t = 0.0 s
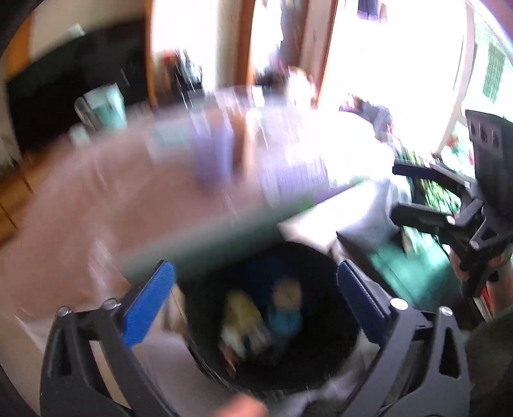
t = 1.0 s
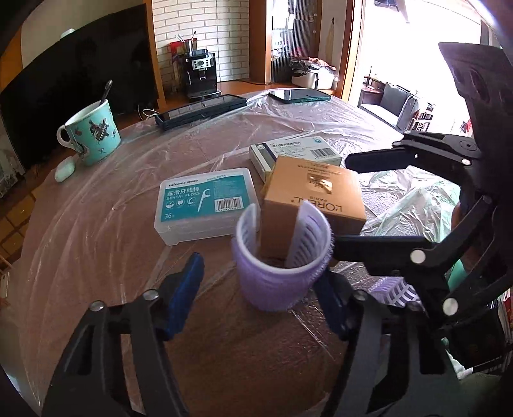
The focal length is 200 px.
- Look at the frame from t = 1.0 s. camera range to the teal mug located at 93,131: 19.7 cm
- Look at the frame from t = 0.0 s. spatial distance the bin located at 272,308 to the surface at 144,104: 150.9 cm
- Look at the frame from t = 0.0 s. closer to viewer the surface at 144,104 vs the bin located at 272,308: The bin located at 272,308
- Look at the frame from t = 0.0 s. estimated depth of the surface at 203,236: 14.9 cm
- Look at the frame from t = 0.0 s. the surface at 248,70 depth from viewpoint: 143.6 cm
